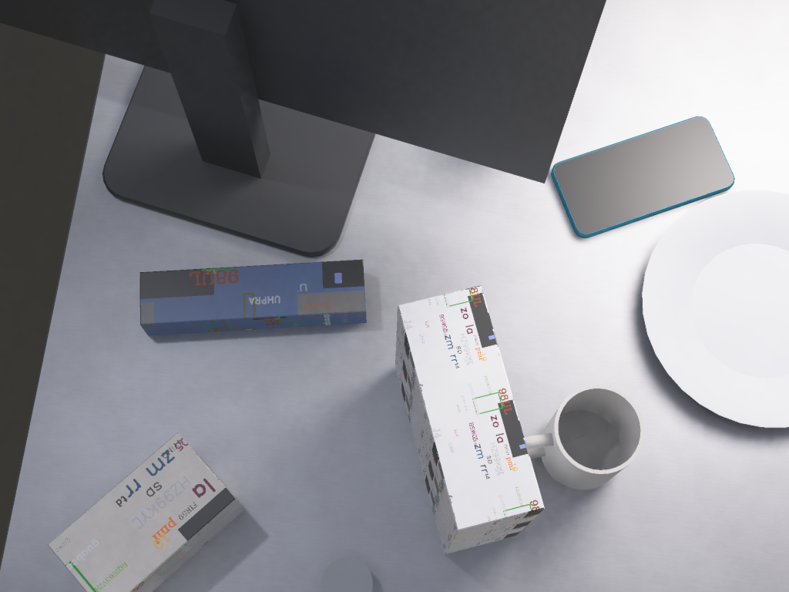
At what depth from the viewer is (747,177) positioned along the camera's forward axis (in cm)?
115.0

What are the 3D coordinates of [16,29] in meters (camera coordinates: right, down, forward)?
(-0.471, -0.332, 1.599)

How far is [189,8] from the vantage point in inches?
34.68

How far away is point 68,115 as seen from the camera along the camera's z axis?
1859 millimetres

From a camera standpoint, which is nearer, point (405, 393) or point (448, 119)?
point (448, 119)

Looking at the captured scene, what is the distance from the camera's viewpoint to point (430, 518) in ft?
3.492

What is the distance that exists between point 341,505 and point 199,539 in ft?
0.404

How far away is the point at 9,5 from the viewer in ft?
3.321

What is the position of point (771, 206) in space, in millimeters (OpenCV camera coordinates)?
(331, -78, 1127)

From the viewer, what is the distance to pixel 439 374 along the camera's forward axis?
2.937 feet

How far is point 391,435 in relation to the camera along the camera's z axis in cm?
108.3

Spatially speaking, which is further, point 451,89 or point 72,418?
point 72,418

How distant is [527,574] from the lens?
3.453 ft

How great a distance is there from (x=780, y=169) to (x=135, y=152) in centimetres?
57.7

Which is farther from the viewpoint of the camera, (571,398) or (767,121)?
(767,121)

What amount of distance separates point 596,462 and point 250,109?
16.07 inches

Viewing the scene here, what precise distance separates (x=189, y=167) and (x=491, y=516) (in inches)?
17.72

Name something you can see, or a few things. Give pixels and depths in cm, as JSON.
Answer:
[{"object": "monitor", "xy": [329, 68], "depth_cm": 93.9}, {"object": "box", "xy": [464, 420], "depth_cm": 88.6}]
